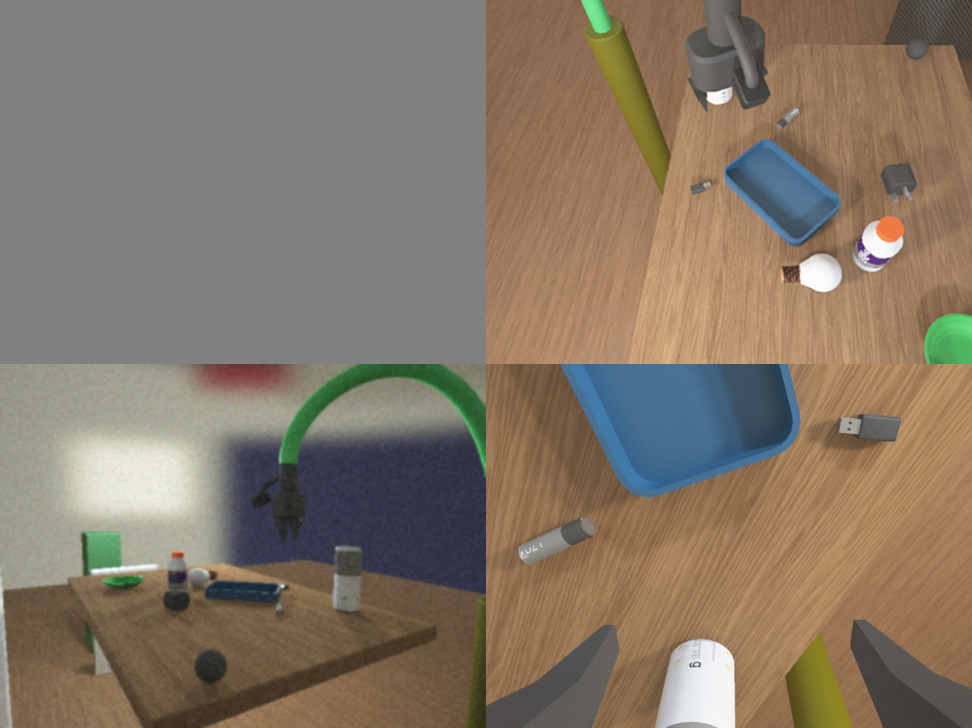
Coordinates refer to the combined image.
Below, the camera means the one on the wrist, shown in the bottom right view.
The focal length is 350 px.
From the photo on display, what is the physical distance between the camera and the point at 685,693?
0.23m

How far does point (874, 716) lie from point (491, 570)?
173.0cm

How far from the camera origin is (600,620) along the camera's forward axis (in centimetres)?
27.4

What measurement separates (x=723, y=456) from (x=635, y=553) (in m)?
0.09

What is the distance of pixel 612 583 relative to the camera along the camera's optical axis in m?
0.26

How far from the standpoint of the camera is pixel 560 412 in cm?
20.7

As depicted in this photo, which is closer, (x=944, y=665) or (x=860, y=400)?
(x=860, y=400)

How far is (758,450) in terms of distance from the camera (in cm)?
20.2

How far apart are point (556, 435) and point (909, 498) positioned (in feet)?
0.74

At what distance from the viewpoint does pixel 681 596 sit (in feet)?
0.86

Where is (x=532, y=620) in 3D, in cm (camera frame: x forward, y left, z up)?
(27.4, 15.2, -5.8)

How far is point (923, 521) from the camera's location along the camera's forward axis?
115.2 cm

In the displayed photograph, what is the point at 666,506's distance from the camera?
0.762 ft

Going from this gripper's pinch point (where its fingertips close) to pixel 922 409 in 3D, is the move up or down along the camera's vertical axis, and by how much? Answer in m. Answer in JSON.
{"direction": "up", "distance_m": 0.107}

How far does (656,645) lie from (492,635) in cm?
12.9

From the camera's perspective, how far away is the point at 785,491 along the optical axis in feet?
0.74

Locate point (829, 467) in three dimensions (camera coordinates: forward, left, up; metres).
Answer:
(0.220, -0.064, 0.050)

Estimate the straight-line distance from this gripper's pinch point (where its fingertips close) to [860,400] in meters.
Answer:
0.17

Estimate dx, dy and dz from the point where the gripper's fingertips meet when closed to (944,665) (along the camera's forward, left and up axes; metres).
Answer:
(1.325, -0.890, -0.463)

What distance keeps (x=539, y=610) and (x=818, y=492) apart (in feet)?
0.73

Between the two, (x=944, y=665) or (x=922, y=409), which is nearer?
(x=922, y=409)

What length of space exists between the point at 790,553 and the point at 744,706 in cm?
15.8

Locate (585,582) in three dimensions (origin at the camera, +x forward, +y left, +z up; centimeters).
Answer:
(25.8, 10.5, -2.6)
